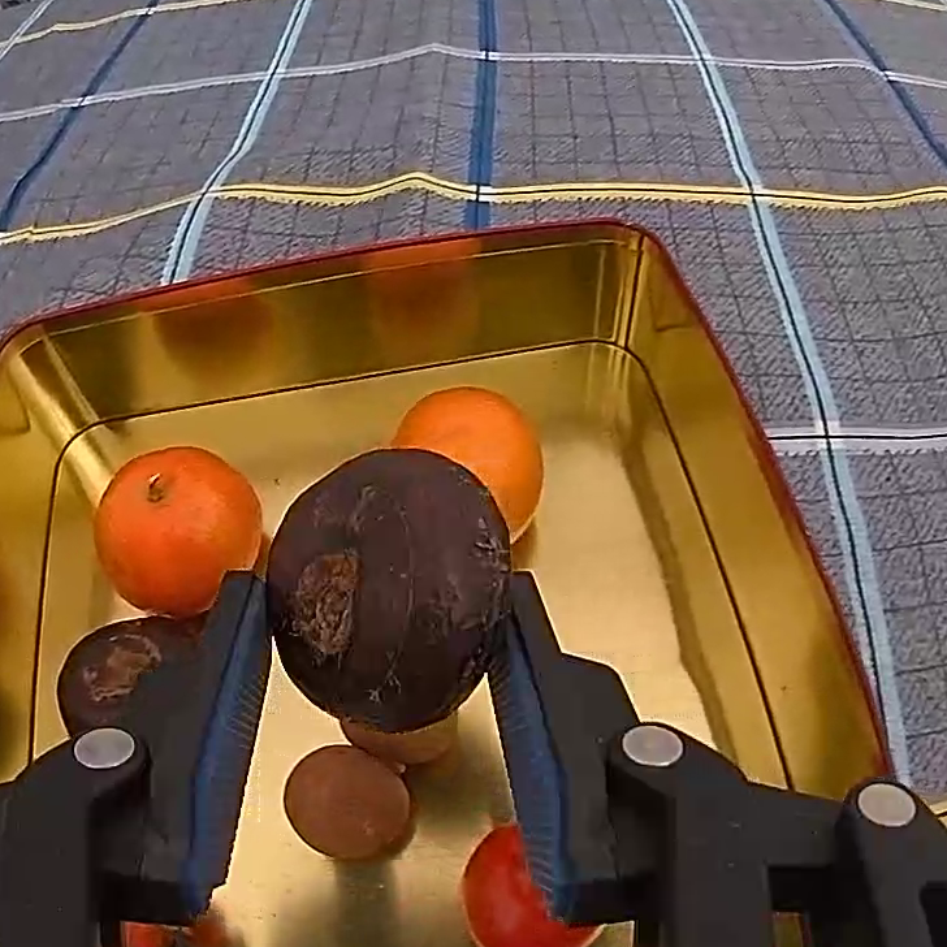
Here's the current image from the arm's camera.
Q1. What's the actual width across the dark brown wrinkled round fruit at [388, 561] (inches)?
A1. approx. 1.3 inches

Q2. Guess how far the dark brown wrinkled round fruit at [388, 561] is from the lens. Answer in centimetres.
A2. approx. 10.1 centimetres

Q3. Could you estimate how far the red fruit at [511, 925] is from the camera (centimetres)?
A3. approx. 11.8 centimetres

